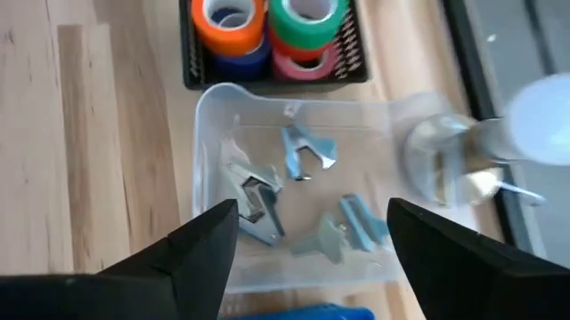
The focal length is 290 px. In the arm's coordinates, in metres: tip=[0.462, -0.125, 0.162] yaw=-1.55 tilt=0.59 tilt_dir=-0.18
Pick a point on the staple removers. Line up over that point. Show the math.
Staple removers: pixel (254, 206)
Spot straight below the gripper: (280, 217)
Error right in the image ≈ -0.023 m
Error up in the image ≈ 0.008 m
Image right, in the arm's axes = (cos(yaw), sin(yaw)) = (cos(-1.55), sin(-1.55)) = (0.021, -1.000)
Image up, in the arm's axes = (-sin(yaw), cos(yaw)) = (1.000, 0.021)
Move = error right × image right + error up × image up = -0.023 × (0.021, -1.000) + 0.008 × (1.000, 0.021) = (0.008, 0.023) m
New position = tip + move = (0.462, -0.125) + (0.008, 0.023) = (0.470, -0.102) m
Distance to move = √(0.008² + 0.023²) = 0.024 m
Already lined up (within 0.02 m)? 0.024 ≥ 0.02, so no
